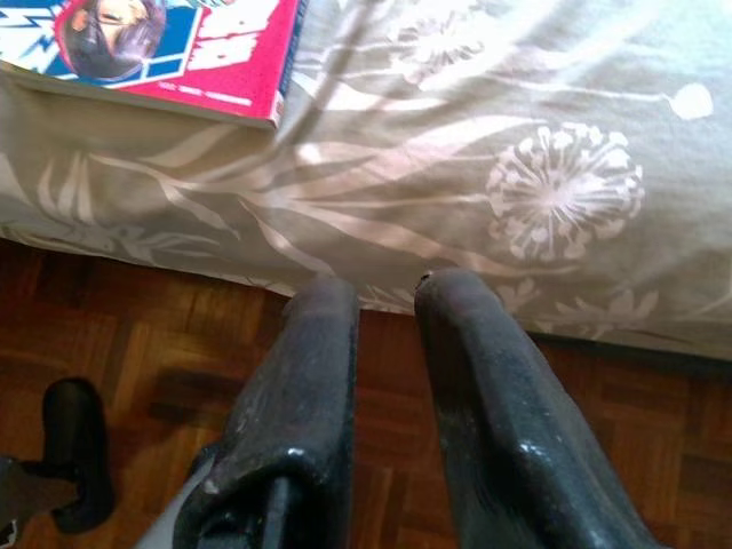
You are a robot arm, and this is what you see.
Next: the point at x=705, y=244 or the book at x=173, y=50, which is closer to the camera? book at x=173, y=50
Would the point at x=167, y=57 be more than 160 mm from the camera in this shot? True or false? true
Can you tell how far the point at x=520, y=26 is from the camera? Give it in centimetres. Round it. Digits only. 23
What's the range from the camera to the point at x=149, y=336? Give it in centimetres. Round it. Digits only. 64
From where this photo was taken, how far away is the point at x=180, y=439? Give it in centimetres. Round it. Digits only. 62
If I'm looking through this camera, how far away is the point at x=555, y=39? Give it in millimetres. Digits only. 226
